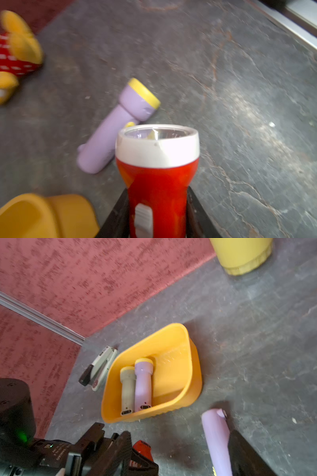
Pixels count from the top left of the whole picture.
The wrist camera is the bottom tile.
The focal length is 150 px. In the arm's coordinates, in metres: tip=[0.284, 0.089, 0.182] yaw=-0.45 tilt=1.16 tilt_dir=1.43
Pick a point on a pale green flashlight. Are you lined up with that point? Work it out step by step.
Pale green flashlight: at (127, 386)
Spot straight below the gripper: (249, 455)
Error right in the image ≈ -0.240 m
Error up in the image ≈ 0.138 m
Image right, in the arm's axes = (cos(yaw), sin(yaw)) = (cos(-0.45), sin(-0.45)) = (0.900, -0.435)
Image up, in the arm's axes = (-sin(yaw), cos(yaw)) = (0.435, 0.900)
Move = error right × image right + error up × image up = -0.240 × (0.900, -0.435) + 0.138 × (0.435, 0.900) = (-0.156, 0.229) m
Goal = tip + move = (0.284, 0.089) + (-0.156, 0.229) = (0.128, 0.318) m
Length of the move = √((-0.156)² + 0.229²) = 0.277 m
Lined up (within 0.02 m)? 0.277 ≥ 0.02, so no
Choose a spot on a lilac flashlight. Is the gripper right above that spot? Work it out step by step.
Lilac flashlight: at (143, 384)
Spot straight below the gripper: (249, 455)
Error right in the image ≈ -0.188 m
Error up in the image ≈ 0.132 m
Image right, in the arm's axes = (cos(yaw), sin(yaw)) = (cos(-0.45), sin(-0.45)) = (0.900, -0.435)
Image up, in the arm's axes = (-sin(yaw), cos(yaw)) = (0.435, 0.900)
Move = error right × image right + error up × image up = -0.188 × (0.900, -0.435) + 0.132 × (0.435, 0.900) = (-0.112, 0.201) m
Goal = tip + move = (0.284, 0.089) + (-0.112, 0.201) = (0.172, 0.290) m
Length of the move = √((-0.112)² + 0.201²) = 0.230 m
Lined up (within 0.02 m)? 0.230 ≥ 0.02, so no
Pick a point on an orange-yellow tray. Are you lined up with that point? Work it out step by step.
Orange-yellow tray: at (175, 332)
Spot straight below the gripper: (249, 455)
Error right in the image ≈ -0.089 m
Error up in the image ≈ 0.217 m
Image right, in the arm's axes = (cos(yaw), sin(yaw)) = (cos(-0.45), sin(-0.45)) = (0.900, -0.435)
Image up, in the arm's axes = (-sin(yaw), cos(yaw)) = (0.435, 0.900)
Move = error right × image right + error up × image up = -0.089 × (0.900, -0.435) + 0.217 × (0.435, 0.900) = (0.014, 0.234) m
Goal = tip + move = (0.284, 0.089) + (0.014, 0.234) = (0.298, 0.323) m
Length of the move = √(0.014² + 0.234²) = 0.234 m
Lined up (within 0.02 m)? 0.234 ≥ 0.02, so no
